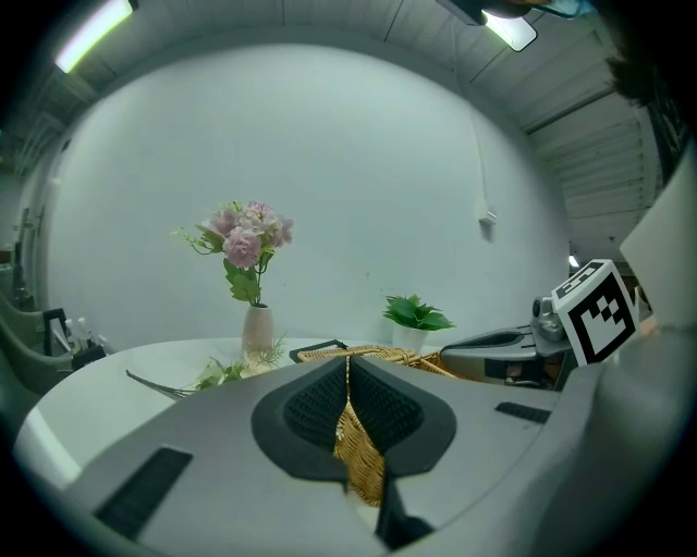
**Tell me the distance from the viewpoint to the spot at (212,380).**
around 0.152 meters

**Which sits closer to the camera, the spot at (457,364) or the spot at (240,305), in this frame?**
the spot at (457,364)

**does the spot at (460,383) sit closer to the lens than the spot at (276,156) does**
yep

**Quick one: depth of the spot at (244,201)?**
around 0.444 meters

